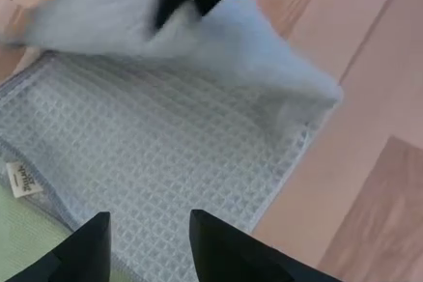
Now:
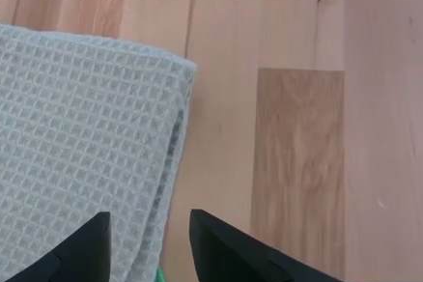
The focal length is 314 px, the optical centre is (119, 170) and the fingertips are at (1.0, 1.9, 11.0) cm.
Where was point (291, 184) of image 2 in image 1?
[371, 243]
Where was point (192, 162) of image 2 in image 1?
[292, 194]
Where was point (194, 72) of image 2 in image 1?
[337, 105]
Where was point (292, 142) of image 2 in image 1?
[389, 210]
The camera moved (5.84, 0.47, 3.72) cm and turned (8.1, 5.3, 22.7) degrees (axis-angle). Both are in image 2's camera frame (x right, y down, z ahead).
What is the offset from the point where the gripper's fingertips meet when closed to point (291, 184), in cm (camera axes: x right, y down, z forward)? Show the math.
Same point in image 1: (371, 243)
Lens distortion: small
With the camera's turn undone = (371, 243) rotated by (-8.1, -5.3, -22.7) degrees = (348, 189)
Shift in x = 348 - 291 = 57 px
Pixels from centre = 348 - 119 = 229 px
Depth = (focal length * move right - pixels from centre * move ahead) / shift = (314 * 5.84 - 229 * 3.72) / 57 = (1833.76 - 851.88) / 57 = 981.88 / 57 = 17.2 cm
Right of the camera = (x - centre x) * depth / focal length = (291 - 119) * 17.2 / 314 = 9.4 cm
Down from the camera = (y - centre y) * depth / focal length = (184 - 170) * 17.2 / 314 = 0.8 cm
From the fingertips = (right, down, depth) - fingertips = (9.4, 0.8, 17.2) - (1.0, 1.9, 11.0) = (8.4, -1.1, 6.2) cm
Between the fingers? no
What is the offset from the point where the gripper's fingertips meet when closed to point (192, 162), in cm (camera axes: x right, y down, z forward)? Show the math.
Same point in image 1: (292, 194)
Lens distortion: small
With the camera's turn undone = (292, 194) rotated by (-8.1, -5.3, -22.7) degrees = (262, 175)
Shift in x = 262 - 192 = 70 px
Pixels from centre = 262 - 119 = 143 px
Depth = (focal length * move right - pixels from centre * move ahead) / shift = (314 * 5.84 - 143 * 3.72) / 70 = (1833.76 - 531.96) / 70 = 1301.8 / 70 = 18.6 cm
Right of the camera = (x - centre x) * depth / focal length = (192 - 119) * 18.6 / 314 = 4.3 cm
Down from the camera = (y - centre y) * depth / focal length = (162 - 170) * 18.6 / 314 = -0.5 cm
From the fingertips = (right, down, depth) - fingertips = (4.3, -0.5, 18.6) - (1.0, 1.9, 11.0) = (3.3, -2.4, 7.6) cm
Between the fingers? no
